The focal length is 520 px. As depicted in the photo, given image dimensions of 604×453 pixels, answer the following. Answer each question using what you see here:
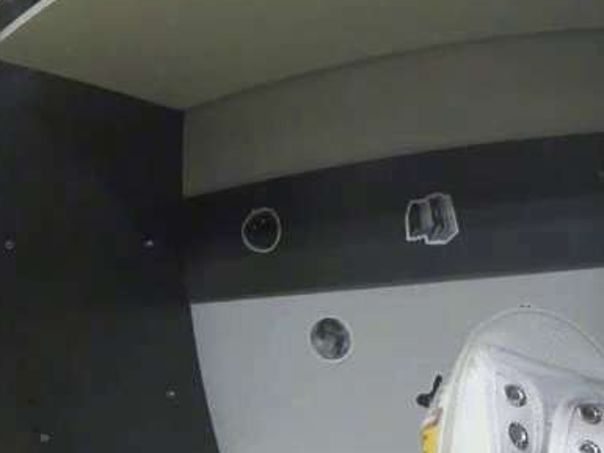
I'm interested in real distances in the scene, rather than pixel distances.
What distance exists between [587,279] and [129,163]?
419 mm

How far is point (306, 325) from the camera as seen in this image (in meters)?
0.435

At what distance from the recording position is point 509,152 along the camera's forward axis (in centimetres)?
36.5

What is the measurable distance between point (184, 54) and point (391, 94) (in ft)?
0.609

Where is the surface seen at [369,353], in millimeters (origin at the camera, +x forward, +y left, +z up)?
(405, -54, -120)

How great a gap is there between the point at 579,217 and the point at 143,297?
1.258 ft

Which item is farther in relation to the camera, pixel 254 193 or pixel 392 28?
pixel 254 193

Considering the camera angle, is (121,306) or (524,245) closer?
(524,245)

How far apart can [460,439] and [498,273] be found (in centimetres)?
25.5

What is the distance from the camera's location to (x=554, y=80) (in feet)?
1.160

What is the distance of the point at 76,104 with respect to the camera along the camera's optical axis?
0.406 m

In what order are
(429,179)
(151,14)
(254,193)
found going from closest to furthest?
(151,14) < (429,179) < (254,193)

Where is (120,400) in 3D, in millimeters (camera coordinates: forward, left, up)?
(395, 169, -157)

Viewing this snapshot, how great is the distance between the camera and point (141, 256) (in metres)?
0.460

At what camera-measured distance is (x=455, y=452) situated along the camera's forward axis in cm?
12.9

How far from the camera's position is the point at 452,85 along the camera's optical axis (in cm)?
39.4

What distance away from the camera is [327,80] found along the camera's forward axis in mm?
451
